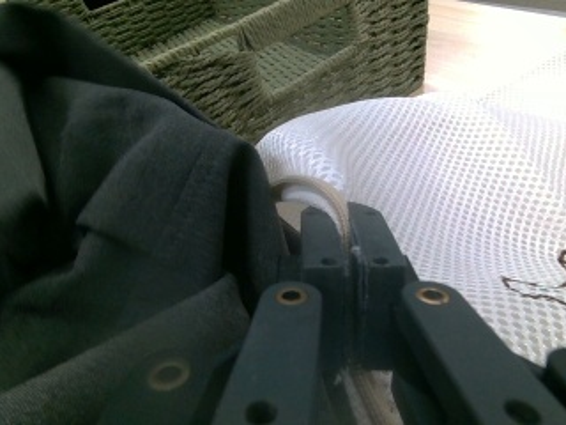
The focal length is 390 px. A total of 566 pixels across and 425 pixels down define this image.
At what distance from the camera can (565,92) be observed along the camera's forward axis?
0.911 feet

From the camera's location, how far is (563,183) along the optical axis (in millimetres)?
205

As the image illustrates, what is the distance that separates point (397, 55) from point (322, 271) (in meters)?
0.276

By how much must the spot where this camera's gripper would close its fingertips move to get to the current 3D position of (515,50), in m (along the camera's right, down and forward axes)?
(0.195, -0.153, 0.222)

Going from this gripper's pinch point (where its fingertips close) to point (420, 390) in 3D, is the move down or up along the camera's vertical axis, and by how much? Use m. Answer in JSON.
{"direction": "down", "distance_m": 0.023}

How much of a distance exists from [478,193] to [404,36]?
0.161 metres

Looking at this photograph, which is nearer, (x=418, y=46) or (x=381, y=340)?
(x=381, y=340)

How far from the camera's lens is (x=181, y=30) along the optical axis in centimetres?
54.3

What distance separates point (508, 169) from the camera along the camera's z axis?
0.678 ft

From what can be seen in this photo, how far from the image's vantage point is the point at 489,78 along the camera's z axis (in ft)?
1.023

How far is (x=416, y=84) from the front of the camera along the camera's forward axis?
33.1cm

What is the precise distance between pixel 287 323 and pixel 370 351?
0.025 metres

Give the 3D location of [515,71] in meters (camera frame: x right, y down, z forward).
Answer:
(0.195, -0.118, 0.310)

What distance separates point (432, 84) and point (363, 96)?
7.5cm

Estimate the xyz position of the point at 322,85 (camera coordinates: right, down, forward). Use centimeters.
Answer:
(2.9, -9.0, 27.2)

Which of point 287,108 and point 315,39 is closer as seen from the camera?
point 287,108

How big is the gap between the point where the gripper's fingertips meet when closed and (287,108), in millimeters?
170

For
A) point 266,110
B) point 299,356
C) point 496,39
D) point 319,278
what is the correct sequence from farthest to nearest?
point 496,39
point 266,110
point 319,278
point 299,356

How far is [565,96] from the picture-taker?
275mm

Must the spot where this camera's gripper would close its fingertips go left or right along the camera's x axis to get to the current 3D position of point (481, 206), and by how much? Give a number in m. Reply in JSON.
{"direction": "right", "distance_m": 0.090}

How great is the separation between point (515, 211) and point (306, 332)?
0.179 m

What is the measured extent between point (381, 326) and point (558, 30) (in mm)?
402

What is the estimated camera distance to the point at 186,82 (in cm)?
21.5

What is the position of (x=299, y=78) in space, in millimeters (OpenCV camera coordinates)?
(12, -89, 257)

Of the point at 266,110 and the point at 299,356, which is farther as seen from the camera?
the point at 266,110

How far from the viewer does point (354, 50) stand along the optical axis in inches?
10.68

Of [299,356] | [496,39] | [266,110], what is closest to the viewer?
[299,356]
